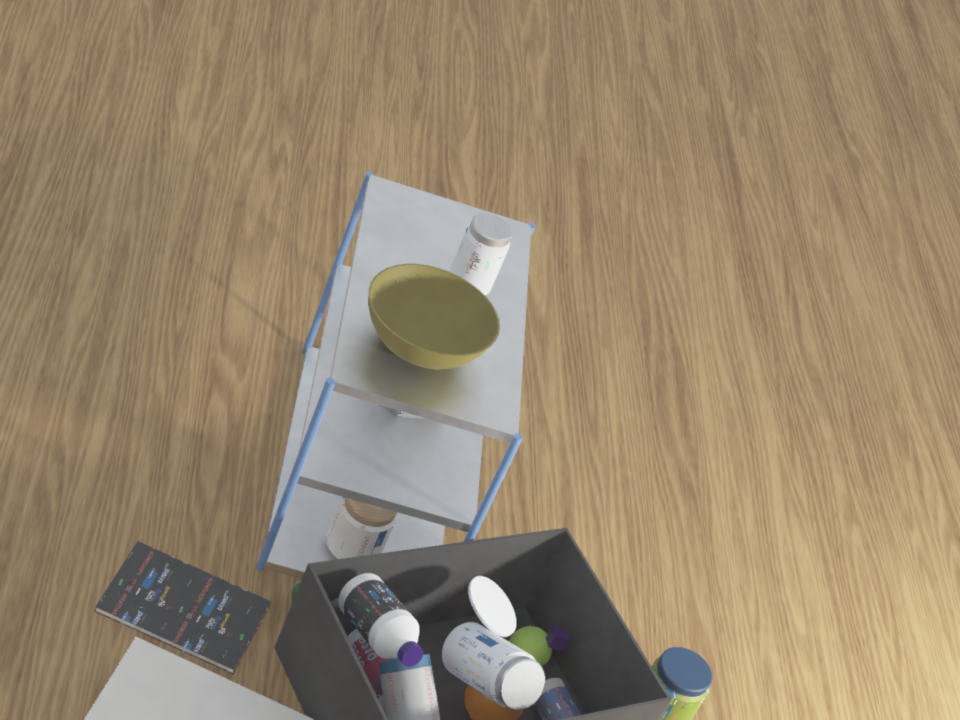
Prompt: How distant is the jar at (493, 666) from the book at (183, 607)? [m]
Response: 0.43m.

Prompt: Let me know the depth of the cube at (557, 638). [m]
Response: 2.49m.

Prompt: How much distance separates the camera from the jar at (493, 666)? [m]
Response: 2.29m.

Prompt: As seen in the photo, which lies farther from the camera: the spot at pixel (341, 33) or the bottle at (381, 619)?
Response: The spot at pixel (341, 33).

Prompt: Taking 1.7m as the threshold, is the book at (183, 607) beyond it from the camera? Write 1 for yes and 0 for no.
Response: 1

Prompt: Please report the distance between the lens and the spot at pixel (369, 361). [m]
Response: 2.36m.

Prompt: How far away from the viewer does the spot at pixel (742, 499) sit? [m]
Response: 2.98m.

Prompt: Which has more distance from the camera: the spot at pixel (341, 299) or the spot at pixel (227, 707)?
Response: The spot at pixel (341, 299).

